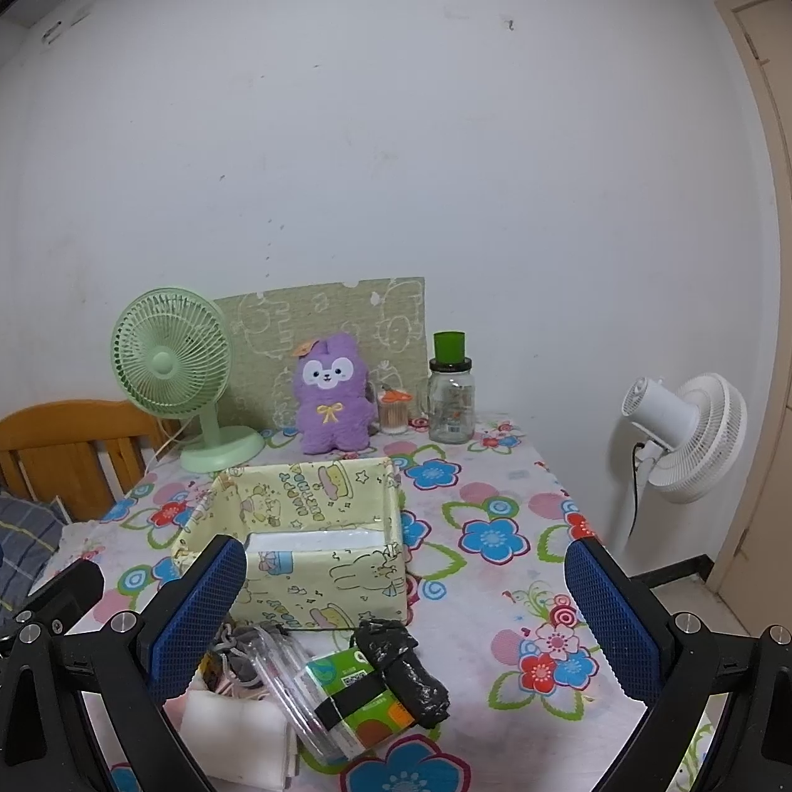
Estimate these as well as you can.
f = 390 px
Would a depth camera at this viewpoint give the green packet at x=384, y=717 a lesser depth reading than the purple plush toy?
yes
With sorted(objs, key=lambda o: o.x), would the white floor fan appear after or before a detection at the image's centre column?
after
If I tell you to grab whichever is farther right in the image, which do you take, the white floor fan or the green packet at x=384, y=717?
the white floor fan
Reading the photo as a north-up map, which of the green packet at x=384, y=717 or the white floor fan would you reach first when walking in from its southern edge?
the green packet
